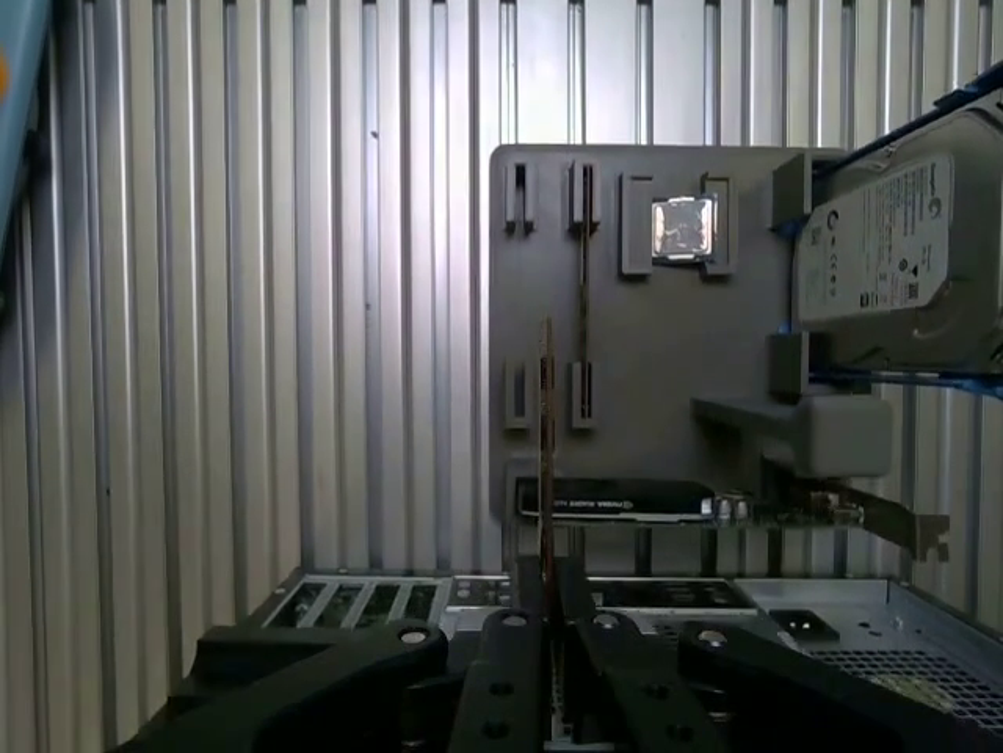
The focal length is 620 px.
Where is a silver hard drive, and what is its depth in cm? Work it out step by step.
Location: (894, 236)
Opposite edges: (897, 141), (897, 371)
Size in pixels = 371 − 141 = 230 px
True size ≈ 9.6 cm
Depth = focal length × true size / size in pixels = 620 × 9.6 / 230 = 25.9 cm
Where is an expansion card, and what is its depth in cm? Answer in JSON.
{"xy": [627, 499], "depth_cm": 28.2}
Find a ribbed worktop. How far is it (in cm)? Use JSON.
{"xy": [237, 314], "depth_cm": 35.4}
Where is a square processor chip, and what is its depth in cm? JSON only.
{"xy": [685, 225], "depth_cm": 33.8}
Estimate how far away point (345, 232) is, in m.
0.353
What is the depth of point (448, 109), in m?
0.351
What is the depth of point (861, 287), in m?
0.282
